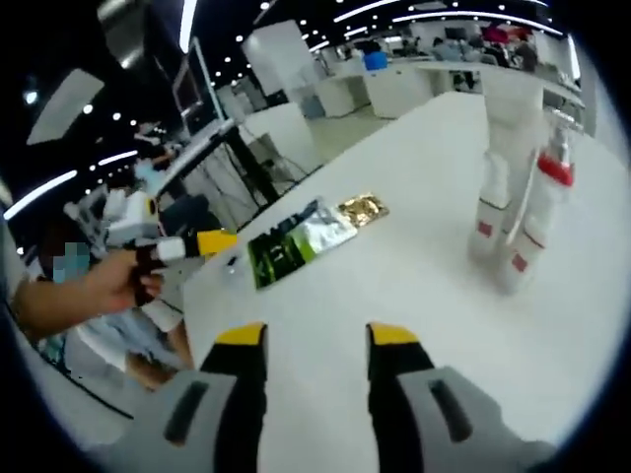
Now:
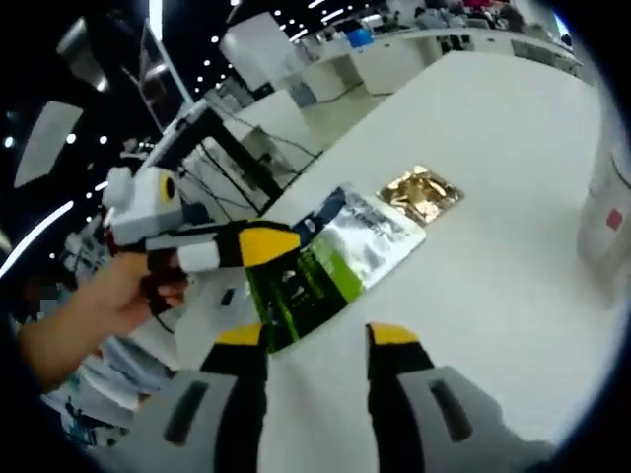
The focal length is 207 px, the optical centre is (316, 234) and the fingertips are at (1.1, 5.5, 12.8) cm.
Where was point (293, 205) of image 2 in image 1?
[281, 209]
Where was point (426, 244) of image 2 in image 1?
[356, 238]
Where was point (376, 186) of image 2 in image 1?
[337, 202]
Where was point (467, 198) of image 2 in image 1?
[391, 214]
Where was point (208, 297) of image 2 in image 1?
[214, 263]
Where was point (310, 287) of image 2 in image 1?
[286, 254]
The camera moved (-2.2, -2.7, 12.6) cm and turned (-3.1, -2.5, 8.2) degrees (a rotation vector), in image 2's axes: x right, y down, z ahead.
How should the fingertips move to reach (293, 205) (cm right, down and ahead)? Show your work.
Match in image 1: (281, 209)
Lens distortion: small
With the camera's turn undone = (281, 209) rotated by (3.1, 2.5, -8.2) degrees = (286, 202)
Shift in x = 286 - 293 = -7 px, too small to triangulate
Depth ≈ 26.2 cm
Right of the camera = (x - centre x) · depth / focal length = (293 - 316) · 26.2 / 207 = -2.9 cm
Down from the camera = (y - centre y) · depth / focal length = (205 - 234) · 26.2 / 207 = -3.7 cm
Offset = (right, down, depth) - fingertips = (-2.9, -3.7, 26.2) - (1.1, 5.5, 12.8) = (-4.0, -9.2, 13.4) cm
If I closed now, would that point be between the fingertips? no
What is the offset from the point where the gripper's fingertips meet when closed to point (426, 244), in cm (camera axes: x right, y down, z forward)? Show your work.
Match in image 1: (356, 238)
Lens distortion: too large to triangulate
Depth ≈ 14.3 cm
Right of the camera ≈ 8.4 cm
Down from the camera ≈ 0.8 cm
Offset = (right, down, depth) - fingertips = (8.4, 0.8, 14.3) - (1.1, 5.5, 12.8) = (7.3, -4.7, 1.5) cm
If I closed now, would that point be between the fingertips? no
